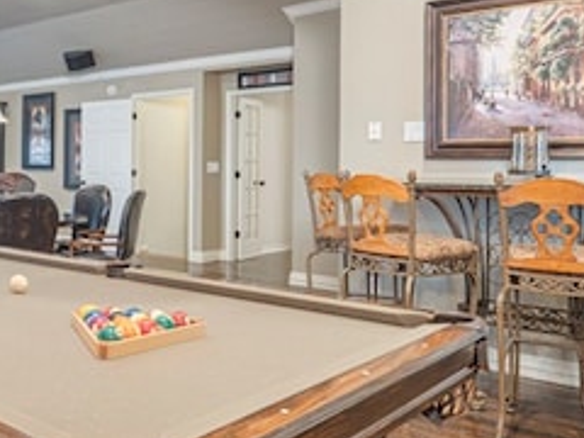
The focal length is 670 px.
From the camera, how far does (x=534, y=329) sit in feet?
11.4

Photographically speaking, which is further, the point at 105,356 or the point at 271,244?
the point at 271,244

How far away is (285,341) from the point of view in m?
1.58

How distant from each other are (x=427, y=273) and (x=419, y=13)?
1830 mm

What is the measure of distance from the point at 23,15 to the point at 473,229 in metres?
5.73

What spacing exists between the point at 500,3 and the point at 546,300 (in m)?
1.71

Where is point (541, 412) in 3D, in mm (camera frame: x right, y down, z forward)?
(1105, 907, 3693)

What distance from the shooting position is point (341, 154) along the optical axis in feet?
16.0

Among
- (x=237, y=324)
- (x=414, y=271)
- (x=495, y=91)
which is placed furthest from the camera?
(x=495, y=91)

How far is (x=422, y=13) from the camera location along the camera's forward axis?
177 inches

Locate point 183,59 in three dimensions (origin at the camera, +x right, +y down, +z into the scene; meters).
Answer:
(-1.35, -1.96, 8.04)

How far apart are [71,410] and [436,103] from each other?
3.76 metres

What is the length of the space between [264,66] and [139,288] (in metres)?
6.03

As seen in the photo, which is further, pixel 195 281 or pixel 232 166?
pixel 232 166

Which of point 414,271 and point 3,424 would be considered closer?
point 3,424

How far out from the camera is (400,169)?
4.67m

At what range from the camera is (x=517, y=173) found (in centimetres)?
415

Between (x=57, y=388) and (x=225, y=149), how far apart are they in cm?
727

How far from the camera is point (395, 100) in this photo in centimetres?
464

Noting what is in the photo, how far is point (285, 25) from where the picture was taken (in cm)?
700

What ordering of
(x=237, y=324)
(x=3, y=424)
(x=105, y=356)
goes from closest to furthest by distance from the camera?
1. (x=3, y=424)
2. (x=105, y=356)
3. (x=237, y=324)

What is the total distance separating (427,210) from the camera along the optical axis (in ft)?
15.3

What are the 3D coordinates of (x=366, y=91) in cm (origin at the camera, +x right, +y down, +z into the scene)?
(44, -87, 473)
